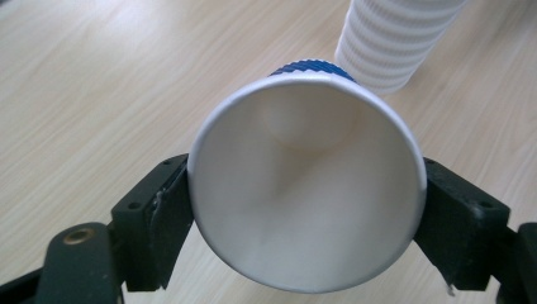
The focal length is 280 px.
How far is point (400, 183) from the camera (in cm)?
8.5
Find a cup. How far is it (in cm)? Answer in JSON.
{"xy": [307, 167], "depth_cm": 13.4}
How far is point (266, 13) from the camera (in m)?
0.31
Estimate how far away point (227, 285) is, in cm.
20.5
